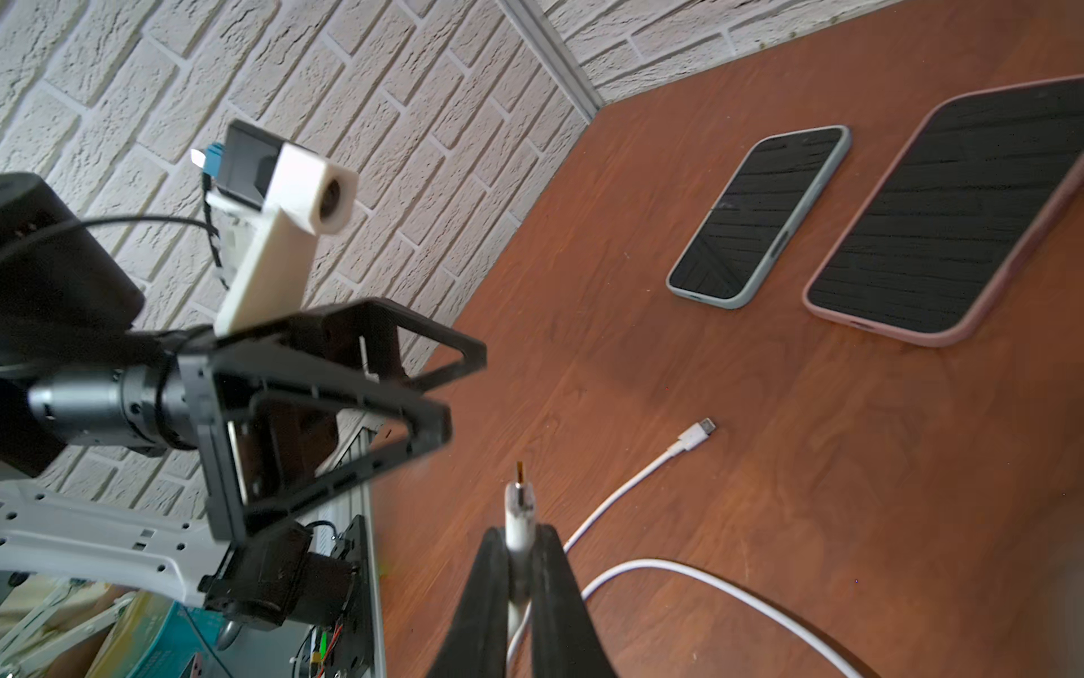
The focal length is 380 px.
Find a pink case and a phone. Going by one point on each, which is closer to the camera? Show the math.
Pink case: at (946, 337), depth ~ 18.5 cm
Phone: at (728, 257), depth ~ 29.9 cm
Comparison: 18.5 < 29.9
Closer: pink case
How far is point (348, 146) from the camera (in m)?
0.586
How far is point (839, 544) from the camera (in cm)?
17.7
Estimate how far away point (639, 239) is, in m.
0.412
